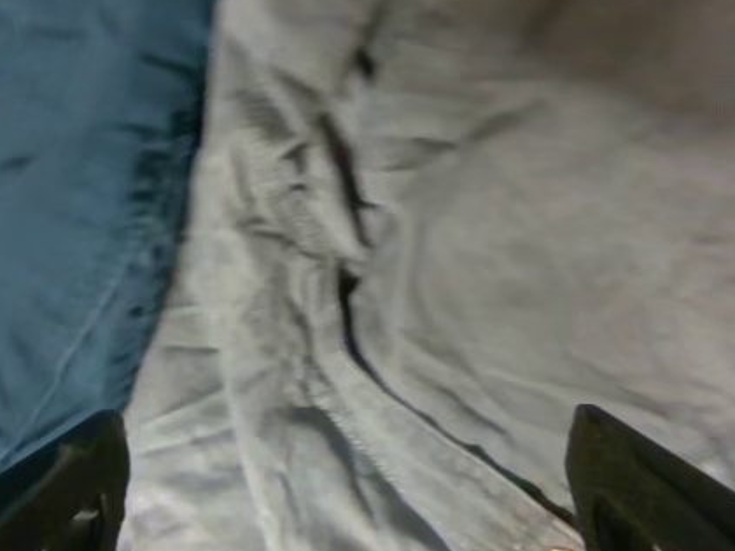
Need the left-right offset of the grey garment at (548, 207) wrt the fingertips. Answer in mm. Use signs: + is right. +70
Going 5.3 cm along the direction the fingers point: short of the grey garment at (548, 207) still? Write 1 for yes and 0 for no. 1
